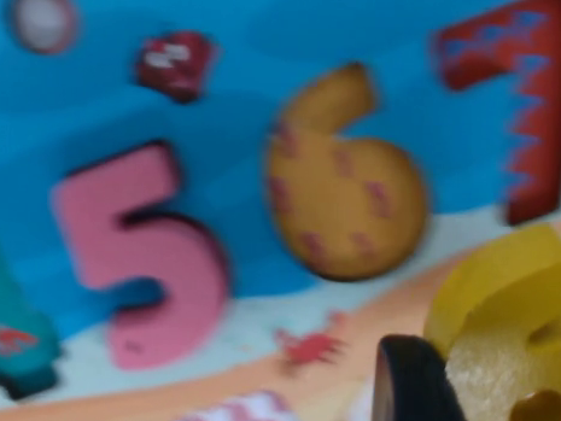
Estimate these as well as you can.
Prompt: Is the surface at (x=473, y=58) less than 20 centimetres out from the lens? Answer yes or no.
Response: yes

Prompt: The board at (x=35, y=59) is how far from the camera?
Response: 13.4 centimetres

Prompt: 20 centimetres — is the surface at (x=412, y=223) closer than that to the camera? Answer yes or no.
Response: yes

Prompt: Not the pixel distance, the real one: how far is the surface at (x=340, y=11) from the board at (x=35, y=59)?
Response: 5.7 centimetres

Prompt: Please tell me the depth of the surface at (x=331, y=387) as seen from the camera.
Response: 15.3 centimetres

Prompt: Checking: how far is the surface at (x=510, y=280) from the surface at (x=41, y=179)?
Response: 8.6 centimetres

